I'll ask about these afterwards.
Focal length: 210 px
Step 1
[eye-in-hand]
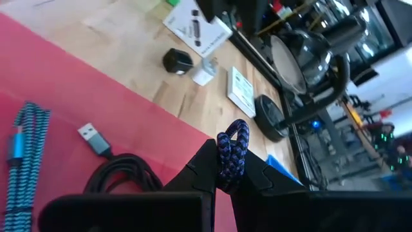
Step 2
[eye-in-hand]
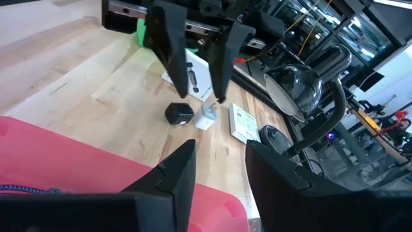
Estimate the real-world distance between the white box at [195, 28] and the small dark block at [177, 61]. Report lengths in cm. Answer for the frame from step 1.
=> ~12.8 centimetres
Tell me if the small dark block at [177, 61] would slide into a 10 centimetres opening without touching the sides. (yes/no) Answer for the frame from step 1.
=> Yes
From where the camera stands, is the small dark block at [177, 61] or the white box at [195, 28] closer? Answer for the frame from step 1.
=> Pretty sure it's the small dark block.
